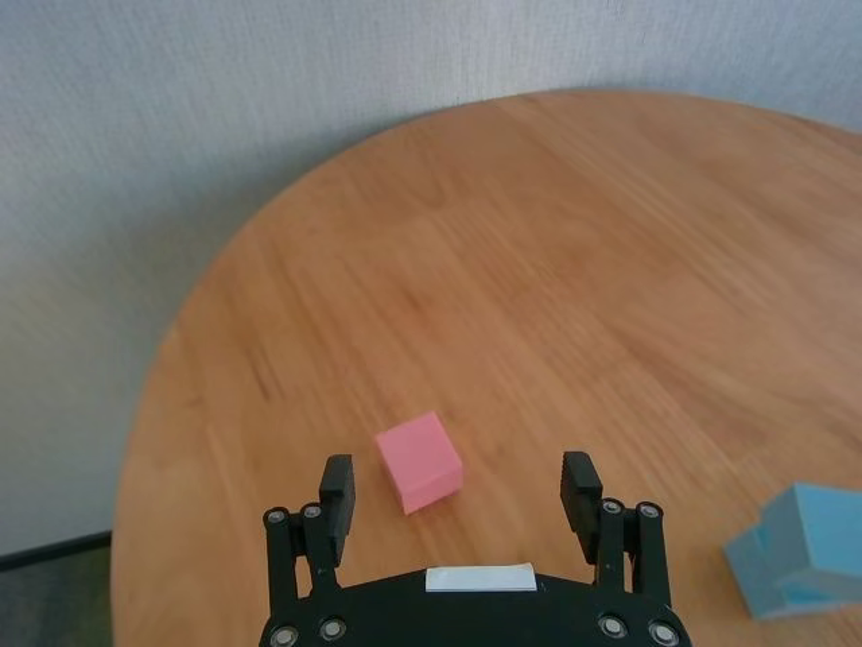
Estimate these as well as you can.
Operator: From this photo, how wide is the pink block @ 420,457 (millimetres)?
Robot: Something like 30 millimetres.
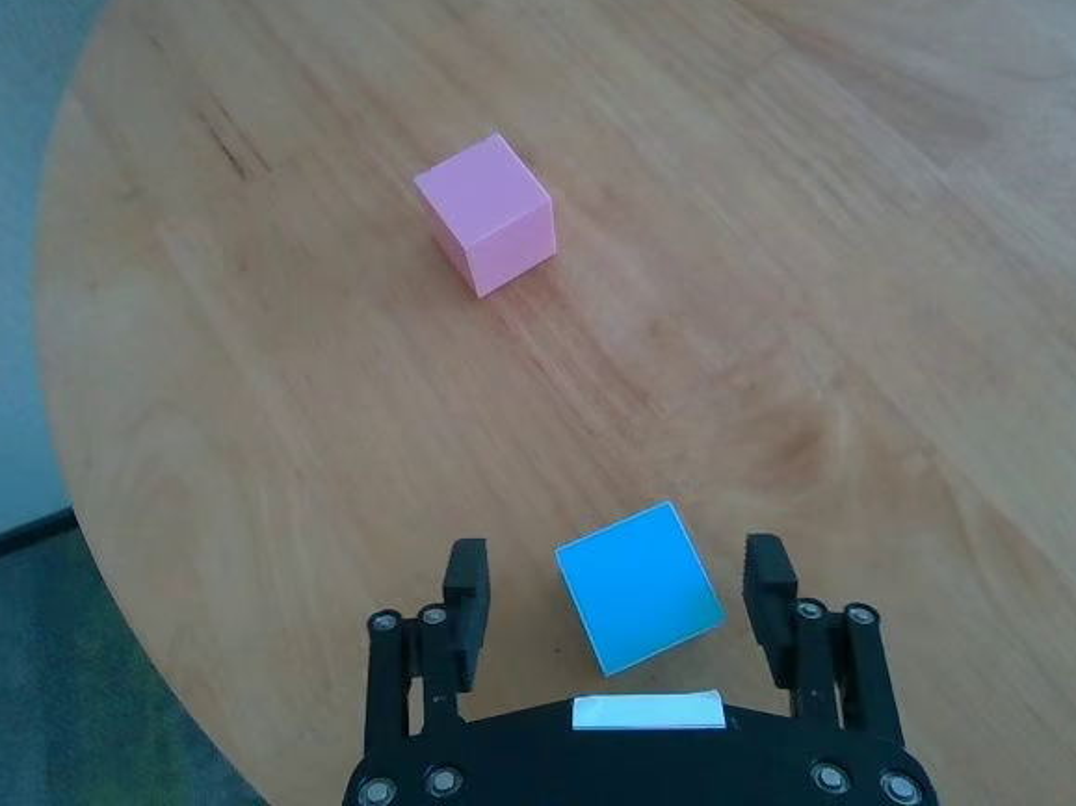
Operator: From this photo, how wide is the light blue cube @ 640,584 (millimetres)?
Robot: Something like 30 millimetres.
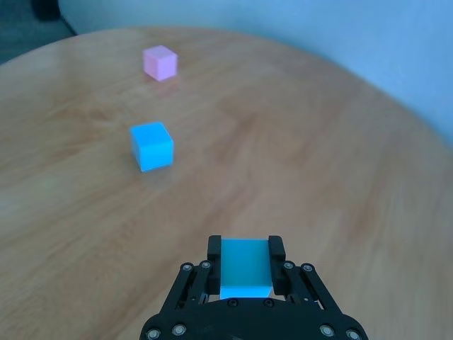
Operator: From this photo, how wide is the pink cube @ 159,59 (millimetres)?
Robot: Something like 43 millimetres.
